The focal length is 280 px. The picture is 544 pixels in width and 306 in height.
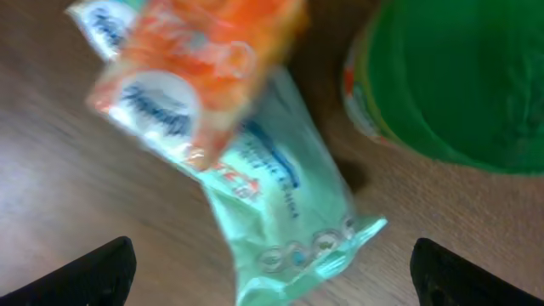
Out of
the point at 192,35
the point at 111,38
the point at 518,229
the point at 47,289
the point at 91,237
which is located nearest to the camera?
the point at 47,289

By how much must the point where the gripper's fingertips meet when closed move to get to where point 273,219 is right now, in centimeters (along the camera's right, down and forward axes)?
(0.2, -0.4, 3.1)

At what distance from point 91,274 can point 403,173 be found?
145 mm

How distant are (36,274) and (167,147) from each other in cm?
15.8

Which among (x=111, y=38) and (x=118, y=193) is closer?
(x=111, y=38)

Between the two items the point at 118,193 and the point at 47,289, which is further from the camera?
the point at 118,193

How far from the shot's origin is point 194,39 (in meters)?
0.098

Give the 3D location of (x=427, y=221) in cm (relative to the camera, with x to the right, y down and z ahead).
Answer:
(8.8, 3.9, 15.3)

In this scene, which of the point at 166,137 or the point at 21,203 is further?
the point at 21,203

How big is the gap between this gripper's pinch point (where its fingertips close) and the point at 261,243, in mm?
39

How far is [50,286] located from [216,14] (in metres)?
0.092

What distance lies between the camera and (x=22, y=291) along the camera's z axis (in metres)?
0.061

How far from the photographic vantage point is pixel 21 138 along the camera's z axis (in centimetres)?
16.7

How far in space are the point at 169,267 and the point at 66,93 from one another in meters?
0.121

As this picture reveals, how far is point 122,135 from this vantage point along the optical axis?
0.530ft

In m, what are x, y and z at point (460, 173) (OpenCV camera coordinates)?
(0.103, 0.012, 0.148)

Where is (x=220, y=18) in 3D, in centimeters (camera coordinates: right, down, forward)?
(-1.7, -4.7, 9.7)

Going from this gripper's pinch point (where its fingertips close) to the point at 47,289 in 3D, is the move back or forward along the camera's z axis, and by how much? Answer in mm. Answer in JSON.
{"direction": "back", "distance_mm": 34}

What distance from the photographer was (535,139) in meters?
0.064

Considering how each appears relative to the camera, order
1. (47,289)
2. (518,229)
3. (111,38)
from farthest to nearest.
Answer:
(518,229) > (111,38) > (47,289)

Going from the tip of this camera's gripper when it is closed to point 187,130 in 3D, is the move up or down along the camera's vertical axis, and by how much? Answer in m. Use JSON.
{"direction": "up", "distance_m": 0.043}

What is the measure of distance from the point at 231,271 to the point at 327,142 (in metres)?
0.096

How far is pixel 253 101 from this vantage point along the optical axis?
0.101 m

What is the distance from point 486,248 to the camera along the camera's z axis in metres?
0.152

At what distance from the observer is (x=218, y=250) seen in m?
0.165

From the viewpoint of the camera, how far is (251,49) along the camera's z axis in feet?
0.316
